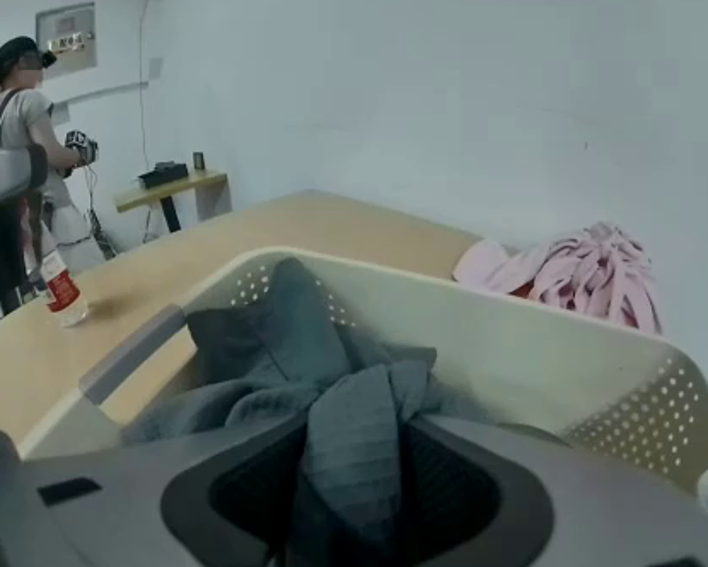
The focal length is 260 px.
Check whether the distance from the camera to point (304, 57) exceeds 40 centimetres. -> yes
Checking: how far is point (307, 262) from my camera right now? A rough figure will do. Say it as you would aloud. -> twenty-four centimetres
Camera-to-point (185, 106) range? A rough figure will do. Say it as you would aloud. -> one hundred thirty-five centimetres
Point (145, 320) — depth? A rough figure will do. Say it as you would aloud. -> thirty-five centimetres
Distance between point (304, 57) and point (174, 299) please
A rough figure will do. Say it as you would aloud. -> eighty-six centimetres
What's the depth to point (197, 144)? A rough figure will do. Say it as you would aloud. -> one hundred forty-three centimetres
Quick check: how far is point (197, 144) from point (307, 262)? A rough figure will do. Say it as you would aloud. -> one hundred eighty centimetres
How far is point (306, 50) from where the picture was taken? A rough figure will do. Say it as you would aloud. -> sixty-eight centimetres
